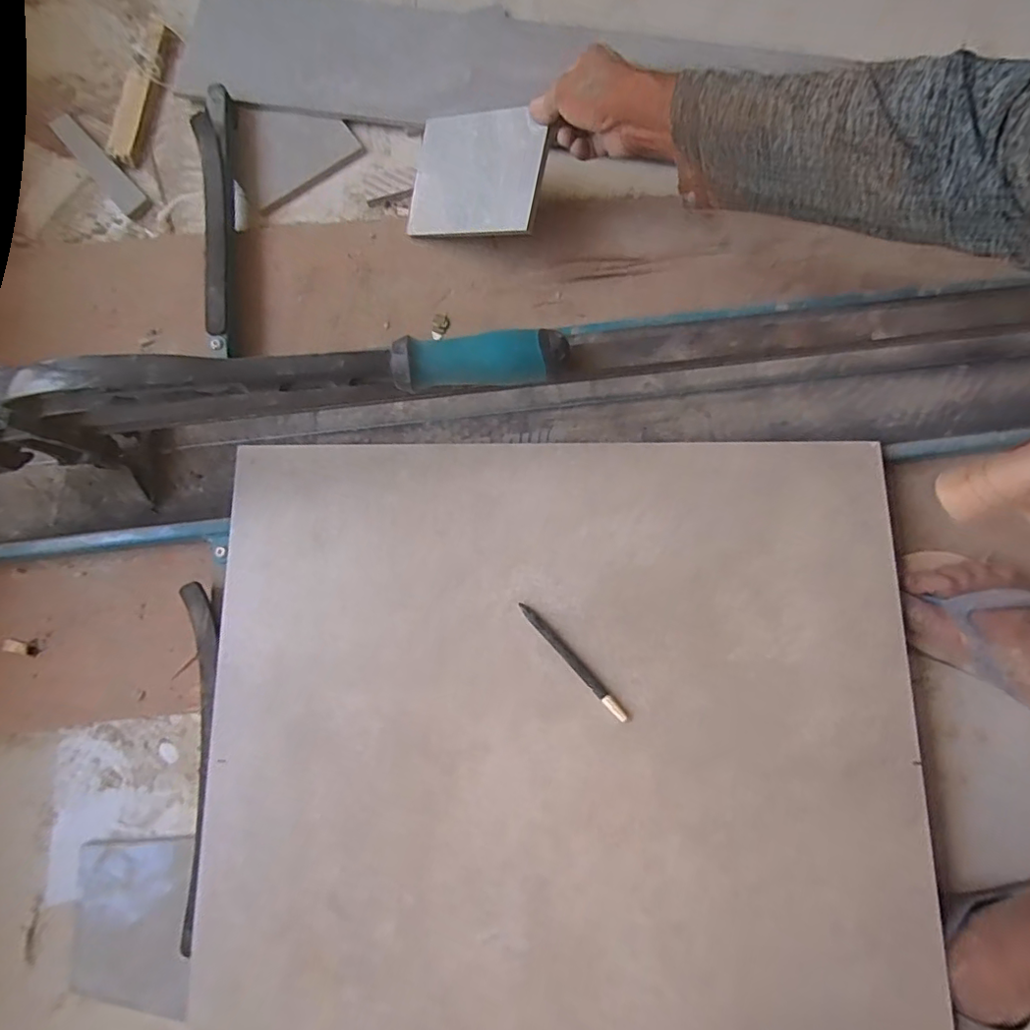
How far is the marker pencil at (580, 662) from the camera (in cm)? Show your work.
Edges: (521, 602), (628, 721)
Actual span across the line of sight ~ 13.9 cm
Apparent span = sqrt((628 - 521)**2 + (721 - 602)**2) = 160 px
Focal length ~ 560 px
Distance from the camera = focal length * actual span / apparent span = 560 * 13.9 / 160 = 48.6 cm
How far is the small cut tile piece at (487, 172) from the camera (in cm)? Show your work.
Edges: (415, 172), (543, 172)
Actual span across the line of sight ~ 12.8 cm
Apparent span = 543 - 415 = 128 px
Distance from the camera = focal length * actual span / apparent span = 560 * 12.8 / 128 = 56.0 cm
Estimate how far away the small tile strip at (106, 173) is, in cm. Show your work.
Edges: (54, 119), (144, 214)
Actual span across the line of sight ~ 14.9 cm
Apparent span = sqrt((144 - 54)**2 + (214 - 119)**2) = 131 px
Distance from the camera = focal length * actual span / apparent span = 560 * 14.9 / 131 = 63.7 cm
